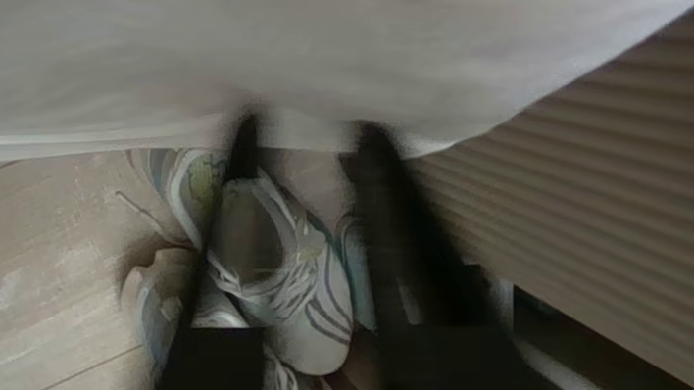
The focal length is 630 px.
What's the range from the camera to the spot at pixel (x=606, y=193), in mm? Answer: 324 mm
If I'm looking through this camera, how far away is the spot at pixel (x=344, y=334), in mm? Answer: 643 mm
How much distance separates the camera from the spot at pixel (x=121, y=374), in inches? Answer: 24.7 in
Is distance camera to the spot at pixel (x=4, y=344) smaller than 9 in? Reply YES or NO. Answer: NO
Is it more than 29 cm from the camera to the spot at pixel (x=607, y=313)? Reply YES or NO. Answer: YES
